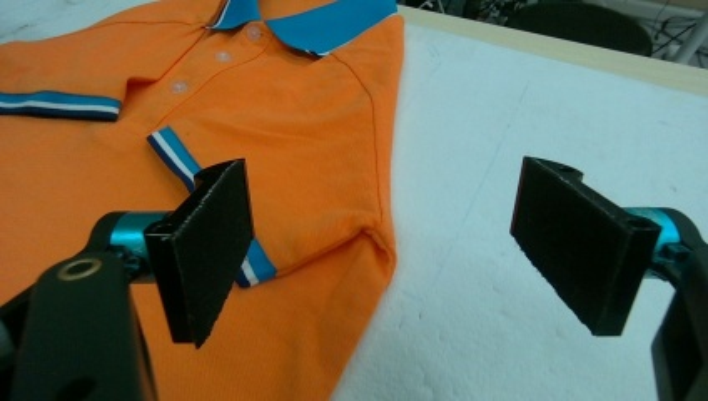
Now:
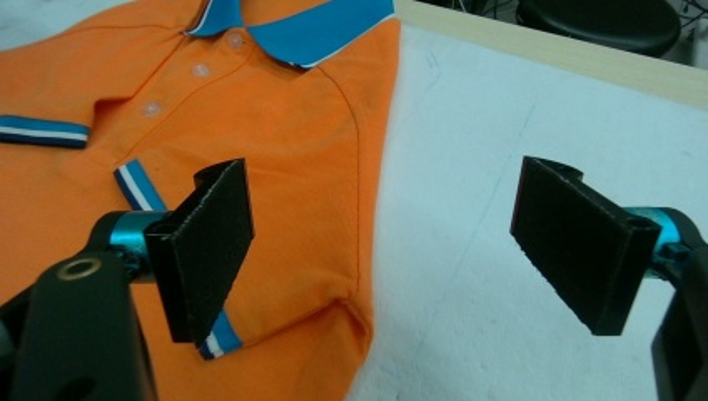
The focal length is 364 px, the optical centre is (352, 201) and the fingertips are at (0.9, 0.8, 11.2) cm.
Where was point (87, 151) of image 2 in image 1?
[119, 122]
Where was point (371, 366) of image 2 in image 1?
[395, 290]
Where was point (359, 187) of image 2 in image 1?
[376, 146]
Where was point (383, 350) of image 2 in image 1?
[404, 278]
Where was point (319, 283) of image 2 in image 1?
[346, 216]
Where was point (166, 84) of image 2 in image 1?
[191, 67]
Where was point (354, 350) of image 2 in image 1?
[380, 274]
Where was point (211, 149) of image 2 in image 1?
[236, 118]
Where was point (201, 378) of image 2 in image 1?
[238, 304]
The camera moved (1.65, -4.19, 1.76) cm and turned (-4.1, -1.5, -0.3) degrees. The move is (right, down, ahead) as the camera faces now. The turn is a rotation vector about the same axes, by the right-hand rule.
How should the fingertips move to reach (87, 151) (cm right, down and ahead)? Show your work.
Match in image 1: (119, 122)
Lens distortion: small
With the camera's turn undone = (119, 122) rotated by (4.1, 1.5, 0.3) degrees = (129, 95)
Disparity in y = 95 - 151 = -56 px
Pixels from centre = 95 - 201 = -106 px
Depth = (focal length × move down - pixels from centre × move ahead) / disparity = (364 × (-4.19) - (-106) × 1.76) / (-56) = (-1525.16 - (-186.56)) / (-56) = -1338.6 / (-56) = 23.9 cm
Right of the camera ≈ -17.6 cm
Down from the camera ≈ -3.3 cm
Offset = (right, down, depth) - fingertips = (-17.6, -3.3, 23.9) - (0.9, 0.8, 11.2) = (-18.5, -4.1, 12.7) cm
Is that point where the fingertips would close? no
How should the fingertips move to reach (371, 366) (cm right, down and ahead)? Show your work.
Match in image 1: (395, 290)
Lens distortion: small
With the camera's turn undone = (395, 290) rotated by (4.1, 1.5, 0.3) degrees = (404, 263)
Disparity in y = 263 - 366 = -103 px
Pixels from centre = 263 - 201 = 62 px
Depth = (focal length × move down - pixels from centre × move ahead) / disparity = (364 × (-4.19) - 62 × 1.76) / (-103) = (-1525.16 - 109.12) / (-103) = -1634.28 / (-103) = 15.9 cm
Right of the camera = (x - centre x) × depth / focal length = (371 - 352) × 15.9 / 364 = 0.8 cm
Down from the camera = (y - centre y) × depth / focal length = (366 - 201) × 15.9 / 364 = 7.2 cm
Offset = (right, down, depth) - fingertips = (0.8, 7.2, 15.9) - (0.9, 0.8, 11.2) = (-0.1, 6.4, 4.7) cm
Is that point where the fingertips would close? no
